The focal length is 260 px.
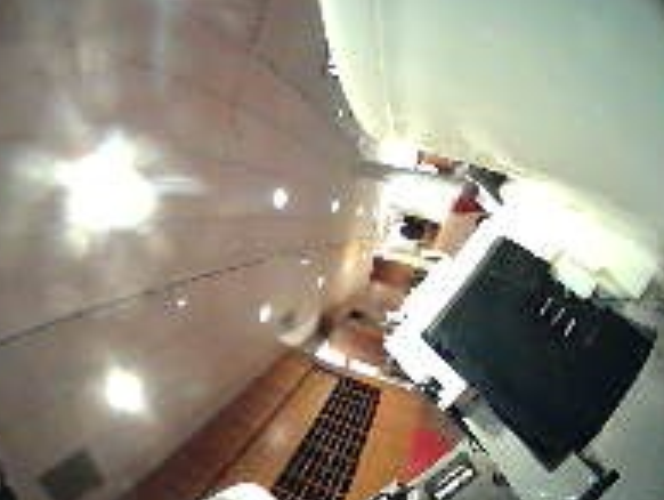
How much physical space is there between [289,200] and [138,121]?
2.422 m

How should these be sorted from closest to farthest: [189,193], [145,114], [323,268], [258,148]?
[145,114] < [189,193] < [258,148] < [323,268]

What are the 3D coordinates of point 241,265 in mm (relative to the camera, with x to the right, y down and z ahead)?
(-1126, 173, 3130)

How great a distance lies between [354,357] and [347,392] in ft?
4.053

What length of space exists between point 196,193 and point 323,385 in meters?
3.648

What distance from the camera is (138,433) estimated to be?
1.851 metres

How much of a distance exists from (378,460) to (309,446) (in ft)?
3.263

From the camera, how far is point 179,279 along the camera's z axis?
228.4cm

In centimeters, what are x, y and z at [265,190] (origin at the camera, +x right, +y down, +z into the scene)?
(-84.8, -78.5, 328.5)

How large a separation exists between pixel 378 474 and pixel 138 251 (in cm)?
379.8

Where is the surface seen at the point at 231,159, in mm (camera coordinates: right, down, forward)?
(-1056, -988, 2619)

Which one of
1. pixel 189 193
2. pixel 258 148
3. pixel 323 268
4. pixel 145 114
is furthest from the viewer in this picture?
pixel 323 268

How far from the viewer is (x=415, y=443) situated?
1065mm

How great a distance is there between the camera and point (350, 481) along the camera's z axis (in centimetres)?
251.4

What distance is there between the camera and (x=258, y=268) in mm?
3485

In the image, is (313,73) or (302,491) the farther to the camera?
(313,73)

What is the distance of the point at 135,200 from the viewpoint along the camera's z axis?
1727 millimetres

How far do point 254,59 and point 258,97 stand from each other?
0.439m

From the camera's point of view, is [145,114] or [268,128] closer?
[145,114]

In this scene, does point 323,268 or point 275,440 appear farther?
point 323,268

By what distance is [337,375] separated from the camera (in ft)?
14.832

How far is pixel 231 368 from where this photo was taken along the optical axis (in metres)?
3.281

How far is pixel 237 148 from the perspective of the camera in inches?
105.18
